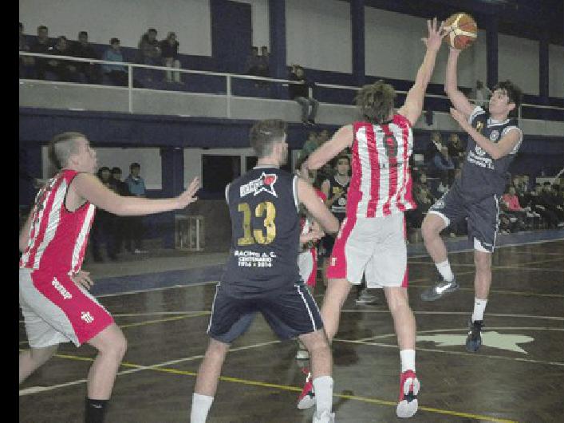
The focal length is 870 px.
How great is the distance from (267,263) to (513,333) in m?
5.20

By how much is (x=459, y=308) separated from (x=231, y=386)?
532cm

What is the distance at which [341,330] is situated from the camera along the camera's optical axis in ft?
32.2

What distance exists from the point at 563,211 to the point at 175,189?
45.0 ft

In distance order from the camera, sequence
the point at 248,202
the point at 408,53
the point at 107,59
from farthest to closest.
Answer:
1. the point at 408,53
2. the point at 107,59
3. the point at 248,202

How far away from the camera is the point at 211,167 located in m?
25.4

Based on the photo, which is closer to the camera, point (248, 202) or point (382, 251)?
point (248, 202)

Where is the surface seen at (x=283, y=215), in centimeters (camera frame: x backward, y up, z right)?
(-529, -3, 1)

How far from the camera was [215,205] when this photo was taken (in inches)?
917

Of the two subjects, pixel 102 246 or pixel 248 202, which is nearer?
pixel 248 202

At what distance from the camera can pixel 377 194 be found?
249 inches

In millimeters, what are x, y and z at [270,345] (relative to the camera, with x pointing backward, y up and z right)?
(-8979, -1385, -123)

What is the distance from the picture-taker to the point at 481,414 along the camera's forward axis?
610 cm

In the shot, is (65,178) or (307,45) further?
(307,45)

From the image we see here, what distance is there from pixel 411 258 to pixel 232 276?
14449 millimetres

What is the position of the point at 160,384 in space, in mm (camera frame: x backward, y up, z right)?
(-7300, -1444, -1014)

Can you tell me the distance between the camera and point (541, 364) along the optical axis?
7.86 m

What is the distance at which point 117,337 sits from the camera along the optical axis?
529cm

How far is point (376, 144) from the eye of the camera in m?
6.24

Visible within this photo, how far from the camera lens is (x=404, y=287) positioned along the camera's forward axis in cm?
636

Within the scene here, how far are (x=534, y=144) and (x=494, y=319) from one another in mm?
21543

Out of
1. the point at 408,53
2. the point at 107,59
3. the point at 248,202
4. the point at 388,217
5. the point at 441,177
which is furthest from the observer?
the point at 408,53

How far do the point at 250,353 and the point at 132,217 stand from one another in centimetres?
1100
